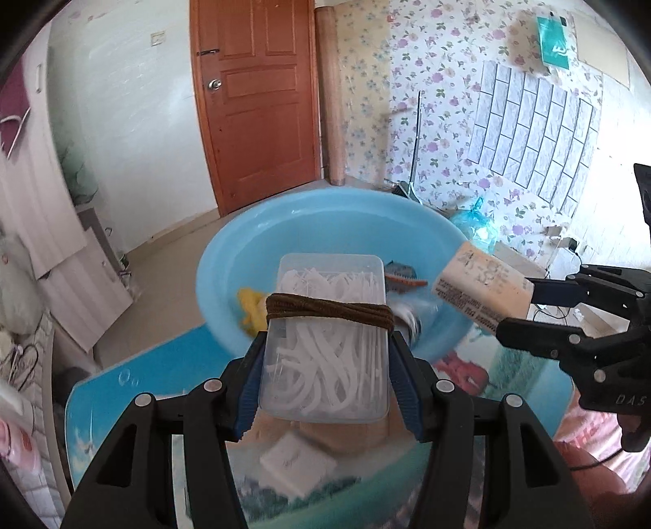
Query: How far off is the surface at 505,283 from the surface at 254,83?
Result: Approximately 164.5 cm
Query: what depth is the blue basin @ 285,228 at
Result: Approximately 28.7 cm
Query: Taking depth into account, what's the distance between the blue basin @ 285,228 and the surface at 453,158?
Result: Approximately 123.9 cm
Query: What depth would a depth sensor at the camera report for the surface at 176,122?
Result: Approximately 100.4 cm
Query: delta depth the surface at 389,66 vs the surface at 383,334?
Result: Approximately 95.5 cm
